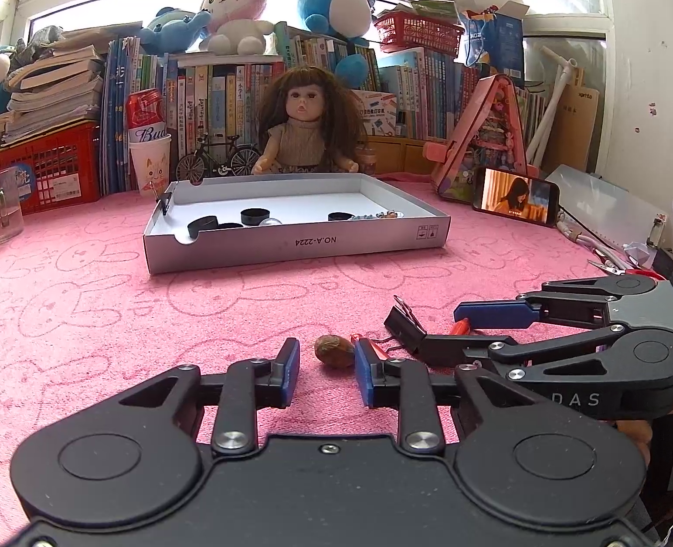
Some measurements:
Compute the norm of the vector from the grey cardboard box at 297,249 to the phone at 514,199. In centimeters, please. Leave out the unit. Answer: 41.9
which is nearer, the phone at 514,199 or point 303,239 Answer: point 303,239
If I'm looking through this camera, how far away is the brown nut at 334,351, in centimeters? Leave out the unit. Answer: 17.2
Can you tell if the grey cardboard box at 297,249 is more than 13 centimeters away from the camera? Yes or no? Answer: yes
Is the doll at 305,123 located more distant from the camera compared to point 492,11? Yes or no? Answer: no
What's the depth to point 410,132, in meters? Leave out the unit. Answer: 0.682
